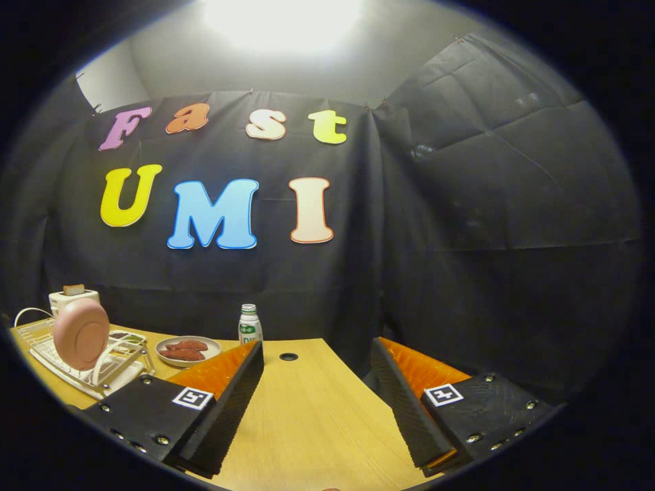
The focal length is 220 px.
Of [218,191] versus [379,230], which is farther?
[379,230]

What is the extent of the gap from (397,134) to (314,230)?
24.60 inches

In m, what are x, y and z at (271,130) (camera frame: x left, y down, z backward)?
(0.244, -0.590, -0.850)

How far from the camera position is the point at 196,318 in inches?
26.69

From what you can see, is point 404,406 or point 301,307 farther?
point 301,307

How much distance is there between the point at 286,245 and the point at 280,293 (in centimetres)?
20.8

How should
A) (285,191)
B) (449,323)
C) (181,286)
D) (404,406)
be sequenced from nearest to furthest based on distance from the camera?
(404,406), (449,323), (181,286), (285,191)

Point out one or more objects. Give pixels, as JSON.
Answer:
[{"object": "white dish rack", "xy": [101, 372]}, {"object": "pink plate", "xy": [81, 334]}]

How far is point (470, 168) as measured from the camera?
53.7 centimetres

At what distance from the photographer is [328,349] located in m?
0.631

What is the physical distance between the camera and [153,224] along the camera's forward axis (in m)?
0.661

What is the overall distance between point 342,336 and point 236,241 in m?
0.602

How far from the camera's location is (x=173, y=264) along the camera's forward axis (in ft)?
2.220

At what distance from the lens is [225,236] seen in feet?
2.464

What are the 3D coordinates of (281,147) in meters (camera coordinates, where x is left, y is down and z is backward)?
(0.192, -0.482, -0.857)

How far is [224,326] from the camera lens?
708 millimetres

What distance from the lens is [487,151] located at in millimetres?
470

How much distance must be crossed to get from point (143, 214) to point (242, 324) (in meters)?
0.646
